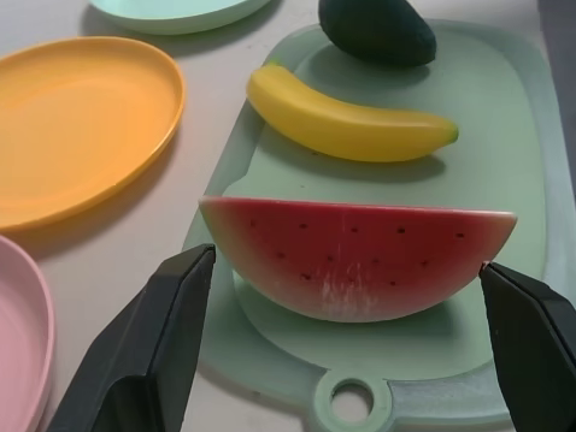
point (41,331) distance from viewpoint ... 22.0 cm
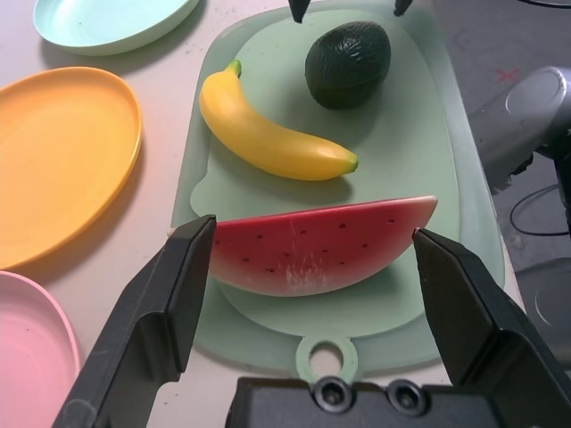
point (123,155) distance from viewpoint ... 27.0 cm
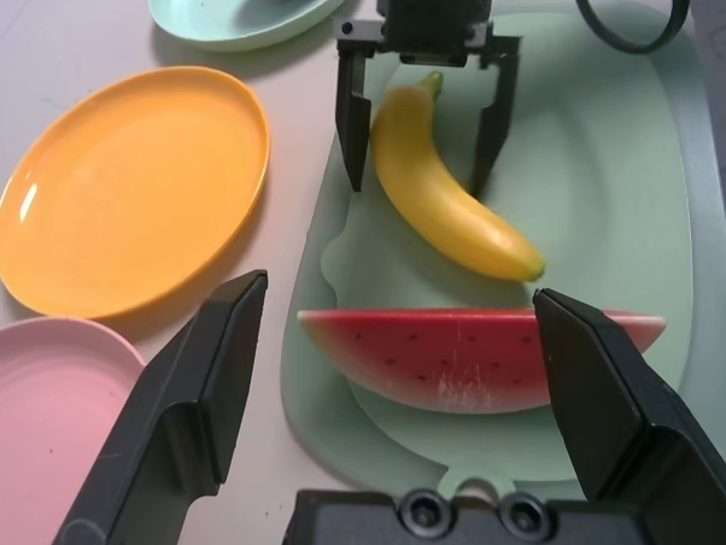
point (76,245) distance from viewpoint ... 29.5 cm
